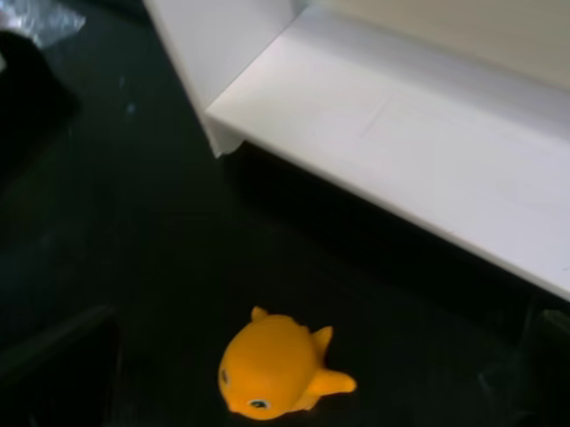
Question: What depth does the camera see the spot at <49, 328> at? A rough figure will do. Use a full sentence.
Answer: The spot at <49, 328> has a depth from the camera of 45 centimetres.

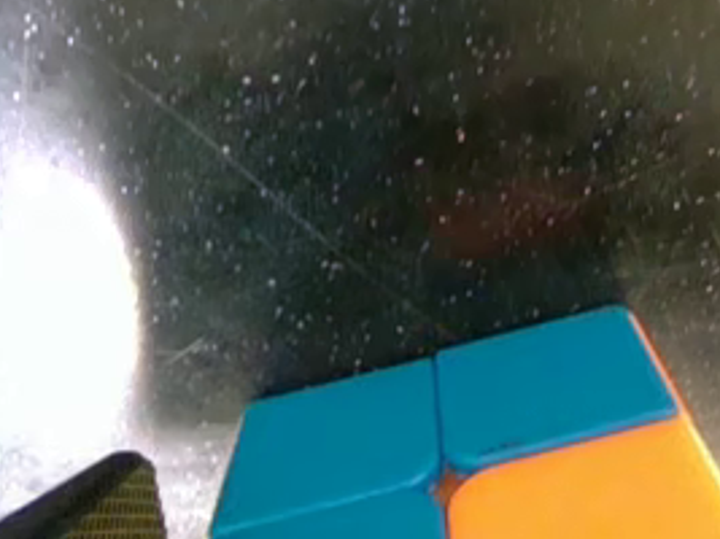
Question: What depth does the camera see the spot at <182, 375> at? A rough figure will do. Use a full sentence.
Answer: The spot at <182, 375> has a depth from the camera of 11 centimetres.

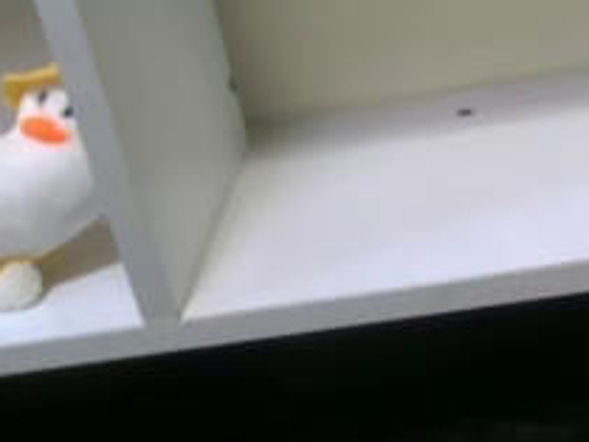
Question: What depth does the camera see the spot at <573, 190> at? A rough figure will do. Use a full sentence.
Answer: The spot at <573, 190> has a depth from the camera of 35 centimetres.

